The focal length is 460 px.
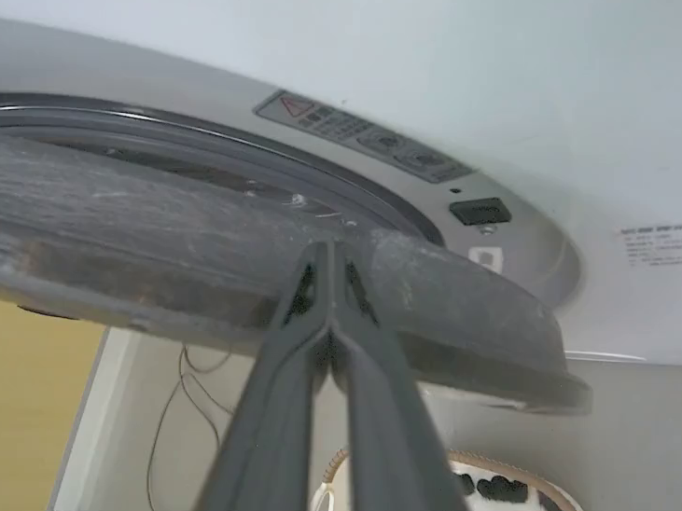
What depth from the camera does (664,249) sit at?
0.568ft

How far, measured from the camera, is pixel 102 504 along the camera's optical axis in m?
1.08

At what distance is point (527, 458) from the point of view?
0.60m

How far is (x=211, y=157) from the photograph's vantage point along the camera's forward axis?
7.12 inches

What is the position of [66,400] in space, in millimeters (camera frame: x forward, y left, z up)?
(1102, 673, -355)

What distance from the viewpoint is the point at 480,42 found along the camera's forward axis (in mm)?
86

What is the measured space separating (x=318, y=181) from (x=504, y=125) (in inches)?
3.83

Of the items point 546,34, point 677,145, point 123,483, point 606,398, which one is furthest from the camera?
point 123,483

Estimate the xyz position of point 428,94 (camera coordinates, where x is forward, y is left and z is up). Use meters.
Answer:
(0.103, -0.020, 0.037)

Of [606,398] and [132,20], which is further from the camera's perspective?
[606,398]

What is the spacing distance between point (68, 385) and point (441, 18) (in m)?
1.28

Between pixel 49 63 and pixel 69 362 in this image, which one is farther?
pixel 69 362

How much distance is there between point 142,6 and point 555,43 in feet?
0.26

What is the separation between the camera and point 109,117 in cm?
16.6

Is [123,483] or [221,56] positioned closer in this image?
[221,56]

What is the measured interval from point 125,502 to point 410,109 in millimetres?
1212

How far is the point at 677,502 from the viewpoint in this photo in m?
0.51

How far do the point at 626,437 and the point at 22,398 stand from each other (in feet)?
3.82

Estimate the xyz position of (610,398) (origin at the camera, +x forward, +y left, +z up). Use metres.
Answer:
(0.567, -0.321, -0.171)

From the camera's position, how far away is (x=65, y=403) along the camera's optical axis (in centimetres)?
109.9

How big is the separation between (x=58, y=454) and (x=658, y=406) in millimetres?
1232

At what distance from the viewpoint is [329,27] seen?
0.09 meters

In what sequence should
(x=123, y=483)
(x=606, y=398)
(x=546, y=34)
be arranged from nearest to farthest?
(x=546, y=34) → (x=606, y=398) → (x=123, y=483)
